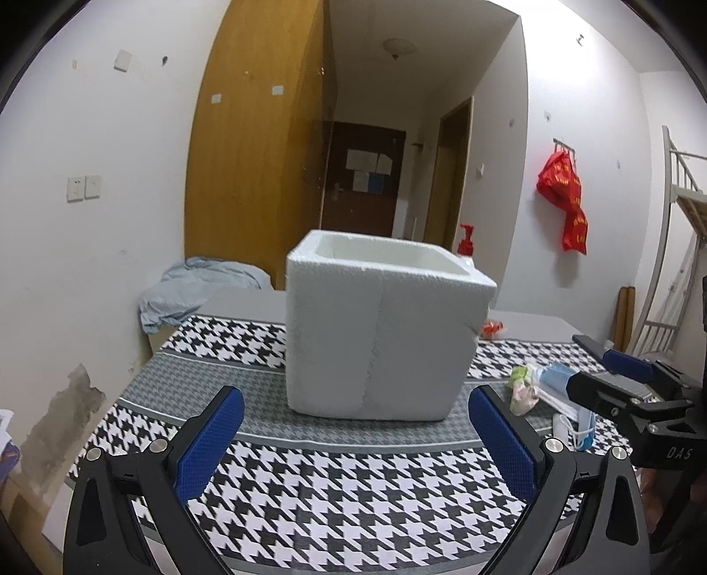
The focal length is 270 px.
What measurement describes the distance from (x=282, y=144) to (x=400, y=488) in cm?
144.6

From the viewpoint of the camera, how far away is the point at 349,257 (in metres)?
0.355

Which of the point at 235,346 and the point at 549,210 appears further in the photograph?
the point at 549,210

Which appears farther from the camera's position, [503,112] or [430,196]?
[430,196]

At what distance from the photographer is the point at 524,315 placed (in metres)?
0.626

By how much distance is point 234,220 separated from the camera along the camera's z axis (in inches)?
51.77

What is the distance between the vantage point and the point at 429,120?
8.982 feet

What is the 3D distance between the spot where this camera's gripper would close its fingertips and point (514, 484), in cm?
8.8

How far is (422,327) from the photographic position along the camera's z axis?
8.76 inches

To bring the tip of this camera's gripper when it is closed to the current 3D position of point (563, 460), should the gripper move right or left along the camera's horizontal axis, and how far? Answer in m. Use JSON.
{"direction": "right", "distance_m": 0.062}

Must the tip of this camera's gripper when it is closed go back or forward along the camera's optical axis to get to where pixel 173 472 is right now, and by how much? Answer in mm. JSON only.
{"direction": "back", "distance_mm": 76}

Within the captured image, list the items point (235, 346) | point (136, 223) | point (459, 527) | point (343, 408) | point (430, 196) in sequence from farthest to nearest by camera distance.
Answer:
point (430, 196), point (136, 223), point (235, 346), point (343, 408), point (459, 527)

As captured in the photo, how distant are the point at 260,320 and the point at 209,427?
0.382 metres

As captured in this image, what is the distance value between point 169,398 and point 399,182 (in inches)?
152.82

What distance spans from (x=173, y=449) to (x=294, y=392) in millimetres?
190

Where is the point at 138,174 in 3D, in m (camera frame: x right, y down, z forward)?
(-0.934, -0.575, 0.786)

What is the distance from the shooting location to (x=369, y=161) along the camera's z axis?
11.178 feet

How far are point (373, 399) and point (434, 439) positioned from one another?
79 mm

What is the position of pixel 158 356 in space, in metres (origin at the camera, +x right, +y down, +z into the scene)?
(-0.271, 0.066, 0.299)

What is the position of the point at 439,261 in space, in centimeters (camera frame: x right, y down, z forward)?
(10.1, -5.6, 31.1)

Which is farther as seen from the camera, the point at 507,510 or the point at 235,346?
the point at 235,346

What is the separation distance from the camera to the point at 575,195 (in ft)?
3.469

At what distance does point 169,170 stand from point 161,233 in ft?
1.074

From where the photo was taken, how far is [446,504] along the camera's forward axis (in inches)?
6.97

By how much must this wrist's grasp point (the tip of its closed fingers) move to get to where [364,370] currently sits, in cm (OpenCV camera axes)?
(0.8, 2.0, 10.6)

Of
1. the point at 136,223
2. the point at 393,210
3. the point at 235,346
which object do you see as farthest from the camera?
the point at 393,210

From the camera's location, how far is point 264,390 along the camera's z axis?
29.0 cm
